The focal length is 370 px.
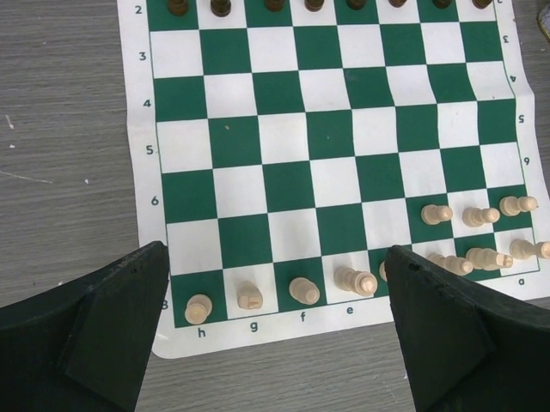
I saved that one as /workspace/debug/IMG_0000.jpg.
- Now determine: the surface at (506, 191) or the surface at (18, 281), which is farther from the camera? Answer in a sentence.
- The surface at (506, 191) sits farther back.
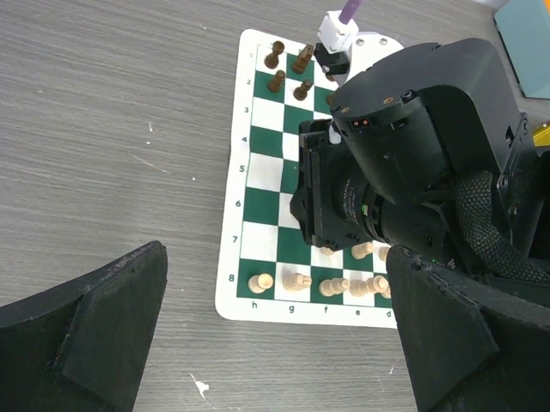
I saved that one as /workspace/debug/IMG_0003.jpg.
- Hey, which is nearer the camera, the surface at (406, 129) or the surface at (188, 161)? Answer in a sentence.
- The surface at (406, 129) is closest.
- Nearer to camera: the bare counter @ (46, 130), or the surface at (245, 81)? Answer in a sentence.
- It looks like the bare counter @ (46, 130) is nearer.
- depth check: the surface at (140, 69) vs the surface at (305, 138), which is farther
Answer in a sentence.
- The farther one is the surface at (140, 69).
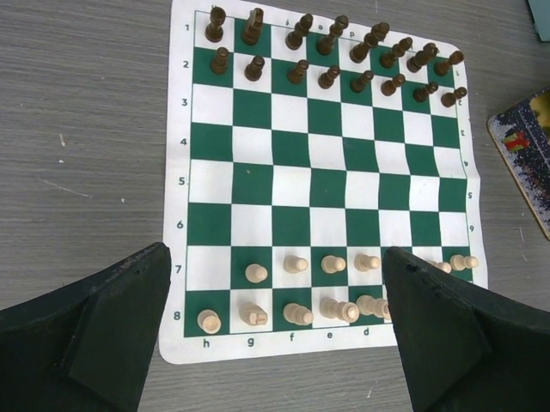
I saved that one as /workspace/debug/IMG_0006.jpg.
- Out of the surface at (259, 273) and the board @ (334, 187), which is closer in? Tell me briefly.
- The surface at (259, 273), by the look of it.
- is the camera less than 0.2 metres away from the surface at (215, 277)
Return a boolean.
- False
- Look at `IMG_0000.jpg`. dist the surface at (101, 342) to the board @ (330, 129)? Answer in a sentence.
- It's about 0.234 metres.
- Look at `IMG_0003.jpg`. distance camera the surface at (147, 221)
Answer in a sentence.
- That's 0.339 metres.
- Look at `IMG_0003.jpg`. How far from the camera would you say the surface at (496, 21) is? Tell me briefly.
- Close to 0.622 metres.
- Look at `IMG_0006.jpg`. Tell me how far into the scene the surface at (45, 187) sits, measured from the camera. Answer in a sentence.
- It's about 0.289 metres away.
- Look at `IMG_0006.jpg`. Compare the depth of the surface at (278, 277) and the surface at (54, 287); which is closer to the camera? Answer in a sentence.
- It looks like the surface at (54, 287) is nearer.
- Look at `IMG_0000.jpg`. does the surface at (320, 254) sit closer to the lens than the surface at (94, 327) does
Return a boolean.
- False
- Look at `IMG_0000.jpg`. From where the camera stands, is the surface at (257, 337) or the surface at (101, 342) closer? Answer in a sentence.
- The surface at (101, 342) is nearer the lens.
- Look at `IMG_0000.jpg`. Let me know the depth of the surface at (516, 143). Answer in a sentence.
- The surface at (516, 143) sits about 0.312 metres away.
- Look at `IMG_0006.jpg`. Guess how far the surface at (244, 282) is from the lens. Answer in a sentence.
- Its depth is about 0.319 metres.
